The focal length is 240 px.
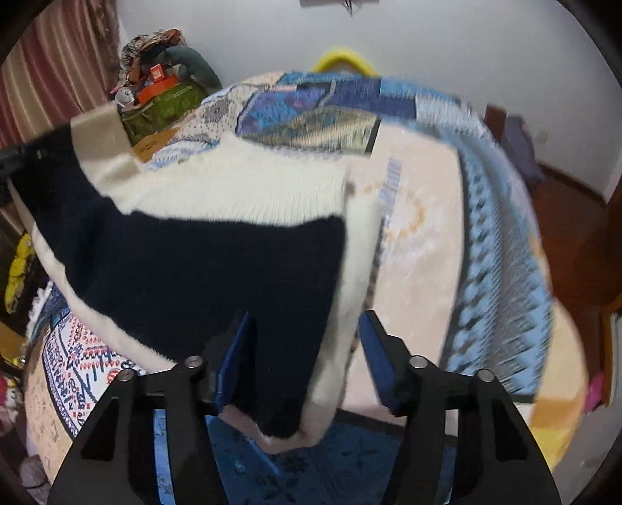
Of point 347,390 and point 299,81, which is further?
point 299,81

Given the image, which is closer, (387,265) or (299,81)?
(387,265)

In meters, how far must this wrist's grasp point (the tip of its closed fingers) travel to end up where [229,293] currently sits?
0.046

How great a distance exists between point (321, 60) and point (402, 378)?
1.488 meters

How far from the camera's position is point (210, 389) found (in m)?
0.064

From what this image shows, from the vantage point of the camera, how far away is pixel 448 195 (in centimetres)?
16.7

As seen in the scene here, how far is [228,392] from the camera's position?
0.231ft

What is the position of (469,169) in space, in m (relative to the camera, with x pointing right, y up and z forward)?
(0.157, 0.084, 0.177)

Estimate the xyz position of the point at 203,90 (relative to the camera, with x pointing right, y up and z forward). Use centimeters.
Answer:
(-71.6, 119.7, 130.2)

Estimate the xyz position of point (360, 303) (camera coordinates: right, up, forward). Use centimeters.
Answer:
(3.3, -2.7, 13.6)

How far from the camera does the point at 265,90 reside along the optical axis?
0.542 meters

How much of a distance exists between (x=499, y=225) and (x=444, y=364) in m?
0.116

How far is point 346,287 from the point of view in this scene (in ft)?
0.439

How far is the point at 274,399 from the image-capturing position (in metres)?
0.099

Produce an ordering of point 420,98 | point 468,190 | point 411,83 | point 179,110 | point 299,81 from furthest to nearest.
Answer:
point 179,110
point 299,81
point 411,83
point 420,98
point 468,190

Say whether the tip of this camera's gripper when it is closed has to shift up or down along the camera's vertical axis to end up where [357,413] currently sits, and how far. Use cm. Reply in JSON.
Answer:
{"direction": "down", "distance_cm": 5.5}

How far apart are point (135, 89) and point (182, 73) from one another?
0.434m

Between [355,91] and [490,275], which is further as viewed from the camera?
[355,91]

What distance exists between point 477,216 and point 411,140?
12.0 cm

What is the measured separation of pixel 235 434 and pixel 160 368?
0.194ft

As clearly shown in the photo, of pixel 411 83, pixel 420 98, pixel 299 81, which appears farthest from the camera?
pixel 299 81

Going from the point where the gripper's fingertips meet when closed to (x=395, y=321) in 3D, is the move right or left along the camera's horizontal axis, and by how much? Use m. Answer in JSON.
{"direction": "right", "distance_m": 0.058}

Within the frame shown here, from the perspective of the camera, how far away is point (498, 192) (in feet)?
0.541

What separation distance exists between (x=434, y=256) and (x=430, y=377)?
106mm

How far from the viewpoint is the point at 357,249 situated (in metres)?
0.143

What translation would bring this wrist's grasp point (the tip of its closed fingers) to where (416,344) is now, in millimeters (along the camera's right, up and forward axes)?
(70, -19, 4)

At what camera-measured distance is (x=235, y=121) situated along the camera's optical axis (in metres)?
0.513
